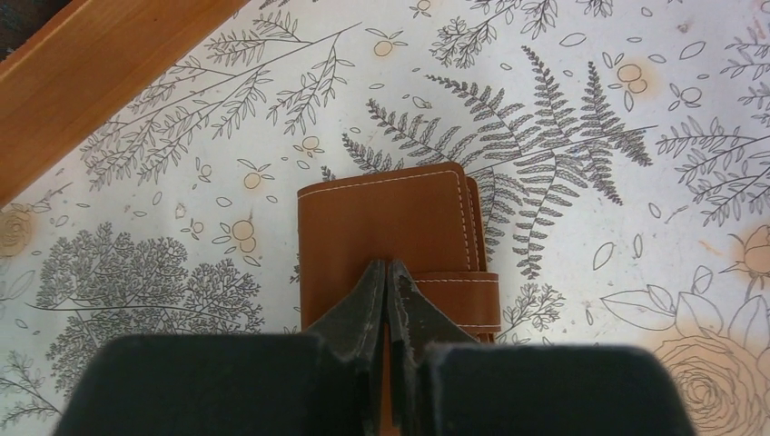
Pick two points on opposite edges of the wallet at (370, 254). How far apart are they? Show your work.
Real size ≈ 7.6 cm
Endpoints: (299, 257), (485, 251)
Size in the image = √((485 − 299)² + (257 − 251)²) = 186 px
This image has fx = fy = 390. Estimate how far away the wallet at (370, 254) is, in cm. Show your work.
Depth = focal length × real size / size in the image = 390 × 7.6 / 186 = 15.9 cm
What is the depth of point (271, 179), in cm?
18.6
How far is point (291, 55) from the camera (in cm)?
19.3
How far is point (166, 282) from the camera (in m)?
0.190
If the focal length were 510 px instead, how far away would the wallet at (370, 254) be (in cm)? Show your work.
Depth = focal length × real size / size in the image = 510 × 7.6 / 186 = 20.8 cm
